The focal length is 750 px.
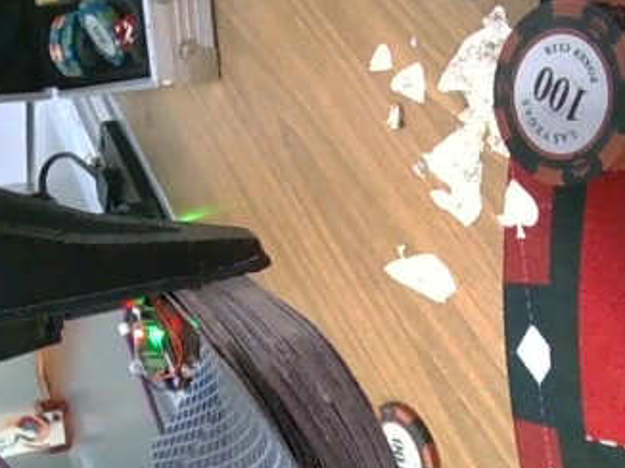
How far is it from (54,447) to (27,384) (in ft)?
0.287

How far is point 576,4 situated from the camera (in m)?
0.157

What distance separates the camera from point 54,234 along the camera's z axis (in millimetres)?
123

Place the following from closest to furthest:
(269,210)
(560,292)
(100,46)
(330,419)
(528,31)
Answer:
(330,419) < (528,31) < (560,292) < (269,210) < (100,46)

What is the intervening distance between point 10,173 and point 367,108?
62.9 centimetres

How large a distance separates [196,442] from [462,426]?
0.432 feet

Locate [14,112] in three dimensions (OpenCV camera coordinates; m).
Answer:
(-0.295, -0.120, 0.746)

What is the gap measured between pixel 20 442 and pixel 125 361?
294 mm

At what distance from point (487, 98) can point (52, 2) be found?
34.8cm

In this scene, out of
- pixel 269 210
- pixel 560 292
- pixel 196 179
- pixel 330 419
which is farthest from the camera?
pixel 196 179

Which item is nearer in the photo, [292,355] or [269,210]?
[292,355]

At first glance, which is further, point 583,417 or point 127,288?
point 583,417

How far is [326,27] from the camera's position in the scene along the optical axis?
28.1cm

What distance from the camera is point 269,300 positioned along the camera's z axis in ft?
0.415

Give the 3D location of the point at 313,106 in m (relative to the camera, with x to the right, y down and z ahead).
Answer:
(0.000, -0.050, 0.298)

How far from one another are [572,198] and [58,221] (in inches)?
4.88

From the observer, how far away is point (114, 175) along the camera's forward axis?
1.656 feet

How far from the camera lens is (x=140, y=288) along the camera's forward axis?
126 millimetres

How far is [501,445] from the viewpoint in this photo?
0.233m

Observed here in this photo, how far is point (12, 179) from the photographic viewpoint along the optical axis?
2.629 feet

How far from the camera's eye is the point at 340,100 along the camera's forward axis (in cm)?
28.1

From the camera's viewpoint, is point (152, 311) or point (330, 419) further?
point (152, 311)

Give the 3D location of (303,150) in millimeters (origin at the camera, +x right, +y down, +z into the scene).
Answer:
(-4, -34, 309)
